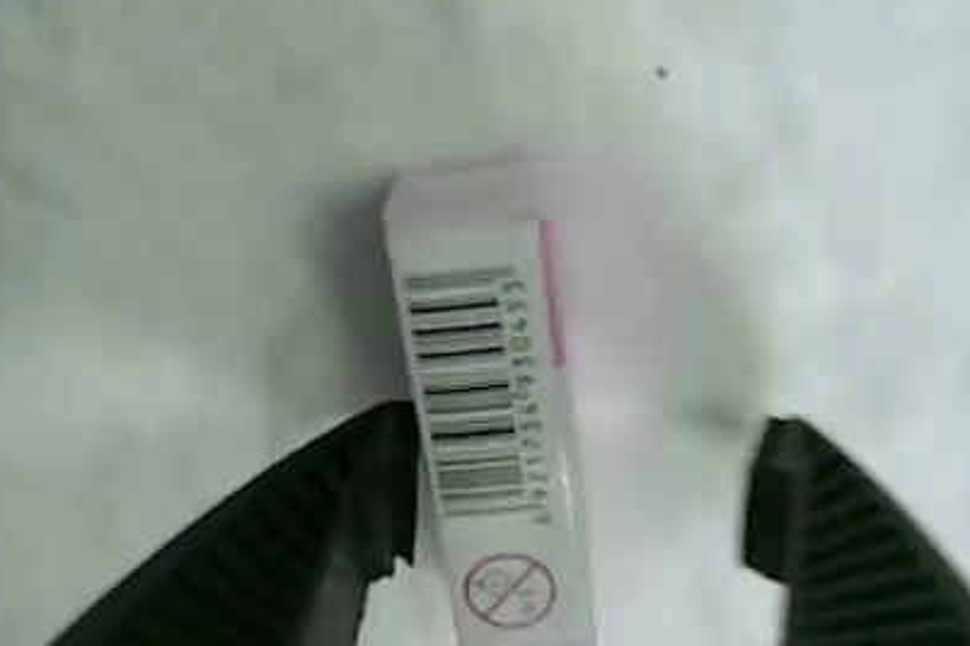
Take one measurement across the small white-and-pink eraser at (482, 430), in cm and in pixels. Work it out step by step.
Actual span ~ 1.7 cm
Opposite edges: (422, 438), (573, 418)
Apparent span = sqrt((573 - 422)**2 + (438 - 418)**2) = 152 px
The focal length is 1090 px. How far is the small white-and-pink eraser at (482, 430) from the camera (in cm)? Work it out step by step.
Distance = focal length * actual span / apparent span = 1090 * 1.7 / 152 = 12.2 cm
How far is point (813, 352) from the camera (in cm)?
13.4
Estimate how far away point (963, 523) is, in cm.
14.5
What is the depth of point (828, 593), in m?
0.102
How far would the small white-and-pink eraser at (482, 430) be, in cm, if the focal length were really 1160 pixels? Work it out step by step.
Distance = focal length * actual span / apparent span = 1160 * 1.7 / 152 = 13.0 cm
